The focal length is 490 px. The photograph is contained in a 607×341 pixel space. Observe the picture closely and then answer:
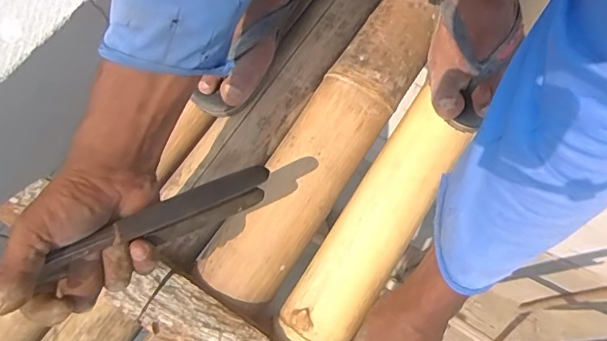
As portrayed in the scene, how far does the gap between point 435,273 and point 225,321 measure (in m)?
0.190

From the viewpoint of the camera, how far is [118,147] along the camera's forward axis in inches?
13.43

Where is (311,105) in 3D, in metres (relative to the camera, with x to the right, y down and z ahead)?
(0.010, -0.069, 0.515)

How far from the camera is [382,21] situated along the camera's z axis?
51.9 centimetres

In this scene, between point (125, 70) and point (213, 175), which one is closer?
point (125, 70)

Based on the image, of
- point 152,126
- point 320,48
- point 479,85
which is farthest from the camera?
point 320,48

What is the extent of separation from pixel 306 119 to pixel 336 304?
0.187 m

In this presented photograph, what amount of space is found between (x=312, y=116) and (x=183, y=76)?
7.43 inches

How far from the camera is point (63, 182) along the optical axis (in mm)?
330

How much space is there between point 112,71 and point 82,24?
0.316 metres

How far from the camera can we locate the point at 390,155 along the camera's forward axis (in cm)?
49.4

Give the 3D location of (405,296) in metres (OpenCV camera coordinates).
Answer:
(0.086, 0.107, 0.416)

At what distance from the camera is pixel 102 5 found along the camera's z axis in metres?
0.598

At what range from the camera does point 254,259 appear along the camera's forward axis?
47.8 centimetres

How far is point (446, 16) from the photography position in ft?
1.526

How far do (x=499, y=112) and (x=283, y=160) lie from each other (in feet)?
0.787

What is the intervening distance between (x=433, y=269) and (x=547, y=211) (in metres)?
0.116

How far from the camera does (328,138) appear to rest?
1.619 ft

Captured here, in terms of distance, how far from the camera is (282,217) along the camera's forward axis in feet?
1.579

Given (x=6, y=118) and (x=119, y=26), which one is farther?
(x=6, y=118)

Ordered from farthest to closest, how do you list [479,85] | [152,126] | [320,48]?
[320,48] → [479,85] → [152,126]

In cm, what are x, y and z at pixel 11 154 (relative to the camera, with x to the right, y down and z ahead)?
(-36.7, -2.1, 62.7)

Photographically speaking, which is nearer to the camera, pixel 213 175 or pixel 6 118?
pixel 213 175
